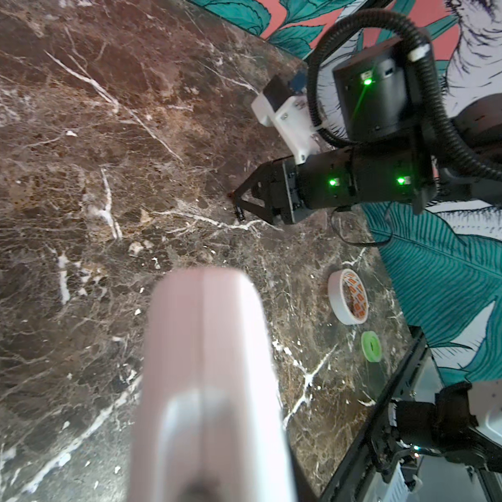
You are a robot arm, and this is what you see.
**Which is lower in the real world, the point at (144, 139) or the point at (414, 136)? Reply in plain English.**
The one that's lower is the point at (144, 139).

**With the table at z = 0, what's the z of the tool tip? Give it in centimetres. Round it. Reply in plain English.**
To bring its tips level with the table, the hand must descend 18 centimetres.

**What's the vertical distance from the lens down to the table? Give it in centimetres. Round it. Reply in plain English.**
The camera is 26 centimetres above the table.

